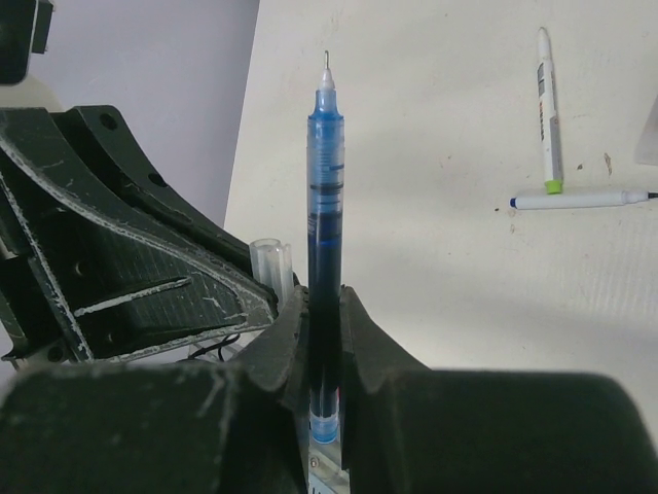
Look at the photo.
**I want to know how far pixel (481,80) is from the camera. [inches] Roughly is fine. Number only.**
13

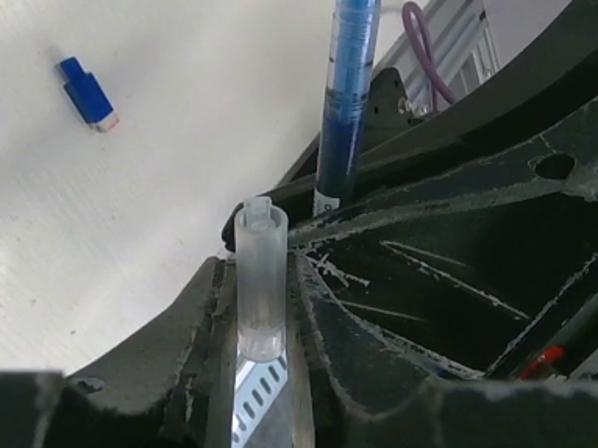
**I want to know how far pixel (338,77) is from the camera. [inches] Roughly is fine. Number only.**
5

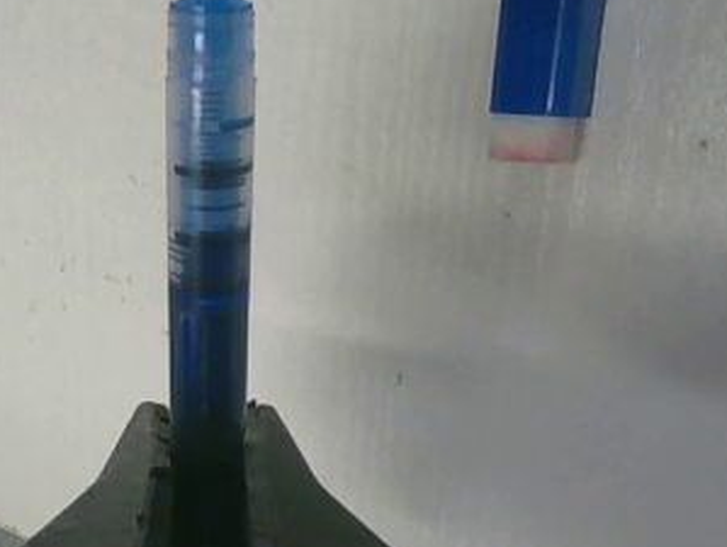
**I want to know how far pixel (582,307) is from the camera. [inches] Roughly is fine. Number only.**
6

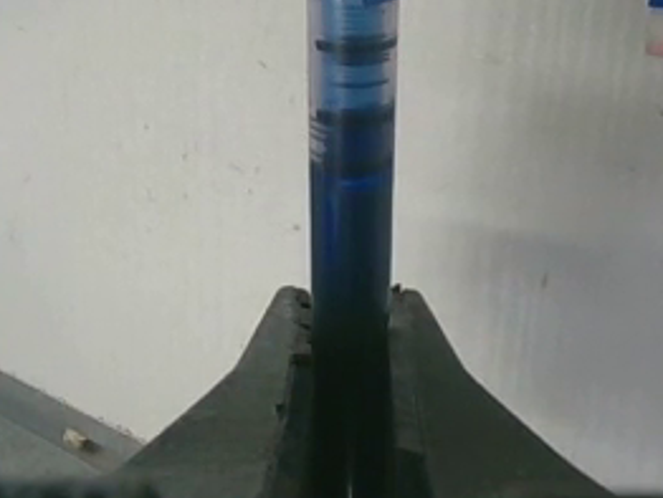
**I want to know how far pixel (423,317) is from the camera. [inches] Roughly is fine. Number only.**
5

